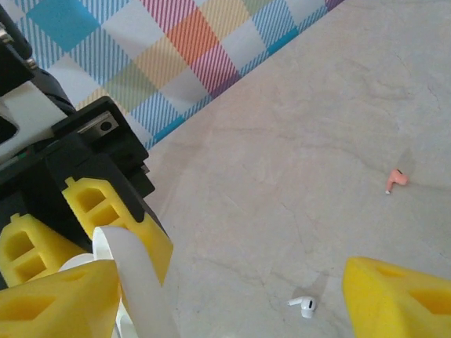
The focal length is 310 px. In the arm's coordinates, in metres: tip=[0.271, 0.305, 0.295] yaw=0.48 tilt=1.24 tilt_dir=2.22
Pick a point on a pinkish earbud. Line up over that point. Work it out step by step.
Pinkish earbud: at (396, 179)
Spot straight below the gripper: below the picture
Gap right in the picture ~ 0.090 m
Gap up in the picture ~ 0.195 m
Picture right, in the arm's axes = (cos(yaw), sin(yaw)) = (cos(0.48), sin(0.48)) = (0.887, 0.462)
Picture up, in the arm's axes = (-sin(yaw), cos(yaw)) = (-0.462, 0.887)
Move = gap right * picture right + gap up * picture up = 0.090 * (0.887, 0.462) + 0.195 * (-0.462, 0.887) = (-0.010, 0.215) m
New position = tip + move = (0.271, 0.305) + (-0.010, 0.215) = (0.261, 0.520) m
Distance to move = sqrt((-0.010)**2 + 0.215**2) = 0.215 m
Lined up before the move (within 0.02 m)? 0.215 >= 0.02, so no
